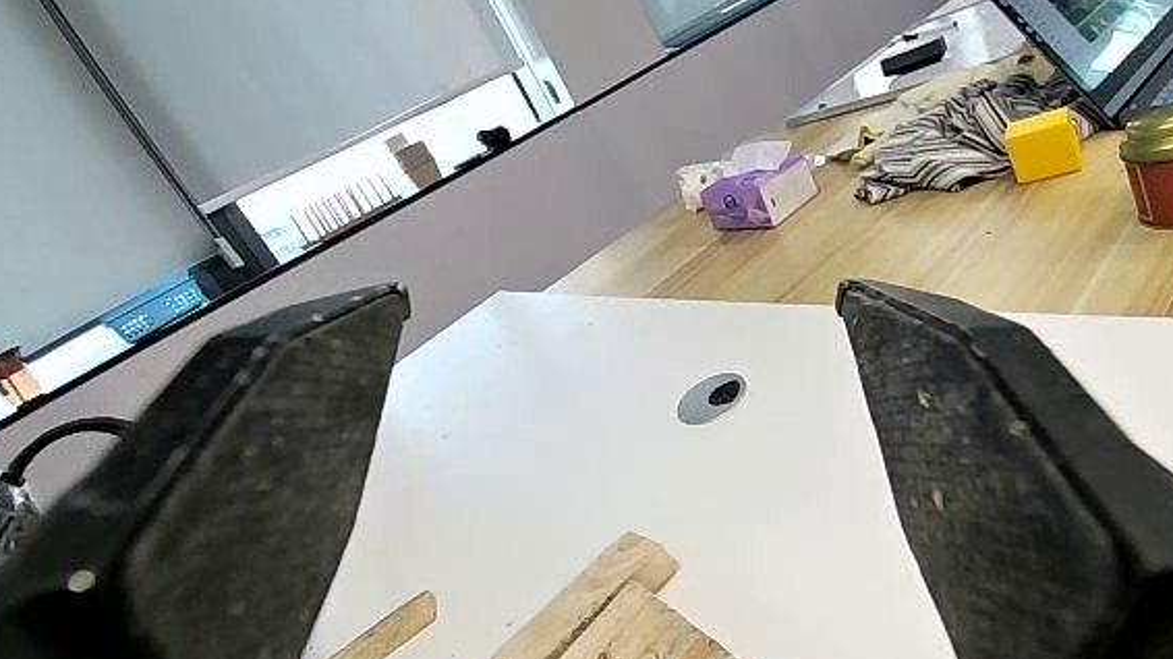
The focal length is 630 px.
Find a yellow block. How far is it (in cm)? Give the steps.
Location: (1041, 144)
Edges: (1035, 117), (1052, 175)
Size in pixels = √((1052 - 1035)² + (175 - 117)²) = 60 px
Physical size ≈ 5.2 cm
Distance = focal length · physical size / size in pixels = 630 · 5.2 / 60 = 54.6 cm
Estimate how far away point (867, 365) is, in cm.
9.2
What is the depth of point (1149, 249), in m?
0.403
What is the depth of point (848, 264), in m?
0.584
